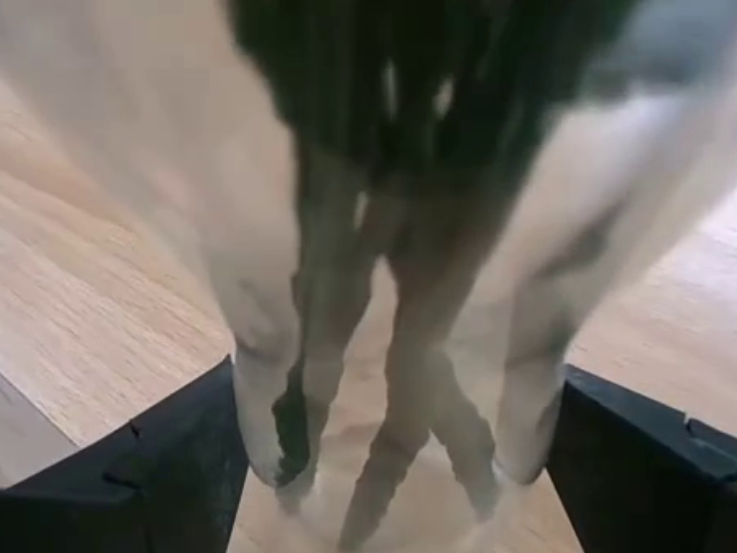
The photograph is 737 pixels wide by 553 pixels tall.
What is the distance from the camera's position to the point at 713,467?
63mm

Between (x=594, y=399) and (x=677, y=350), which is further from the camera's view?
(x=677, y=350)

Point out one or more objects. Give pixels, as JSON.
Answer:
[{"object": "clear vase", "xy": [388, 300]}]

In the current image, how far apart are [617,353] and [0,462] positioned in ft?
0.699

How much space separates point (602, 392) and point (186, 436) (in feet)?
0.212

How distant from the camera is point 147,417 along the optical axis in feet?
0.245

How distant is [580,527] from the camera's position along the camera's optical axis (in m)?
0.087

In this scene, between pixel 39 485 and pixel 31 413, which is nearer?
pixel 39 485

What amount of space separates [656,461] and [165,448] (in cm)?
6.3

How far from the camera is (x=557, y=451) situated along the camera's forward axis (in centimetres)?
9.3

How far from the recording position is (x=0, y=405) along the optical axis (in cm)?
19.7

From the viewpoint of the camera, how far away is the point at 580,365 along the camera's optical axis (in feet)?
0.485

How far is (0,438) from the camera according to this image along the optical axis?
0.191m

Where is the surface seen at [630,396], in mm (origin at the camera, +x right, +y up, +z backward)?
(42, -19, -85)

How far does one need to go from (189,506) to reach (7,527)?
0.113 feet

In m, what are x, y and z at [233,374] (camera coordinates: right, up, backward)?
(-0.024, -0.017, -0.091)

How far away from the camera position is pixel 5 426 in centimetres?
19.3

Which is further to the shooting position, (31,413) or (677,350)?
(31,413)
